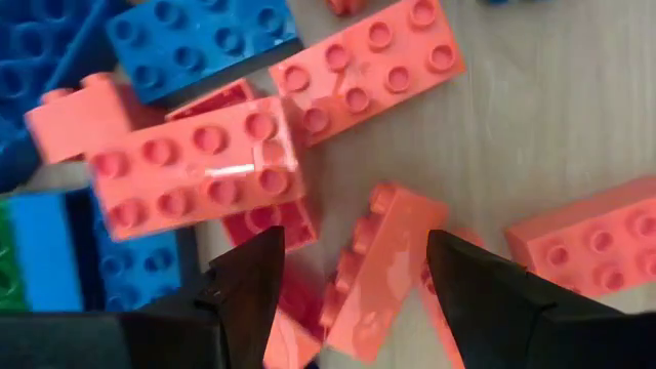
Prompt: Which side edge of the image, left or right, would the green block at (10, 271) reach if pushed sideways along the longest route out?
Response: right

Prompt: Copying the photo's arrangement of the orange block at (393, 55) and the orange brick at (85, 117) onto a shelf, which side would the orange block at (393, 55) occupy, left or right?
Response: right

Prompt: A horizontal scan of the image sees the orange block at (393, 55) before the orange brick at (85, 117). At which edge, left or right, does the scan finish?
Response: left

Prompt: Suppose two copies of the green block at (10, 271) slid sideways at the same speed in opposite directions. Which way, left or right, is the one that exits the photo first going?
Response: left

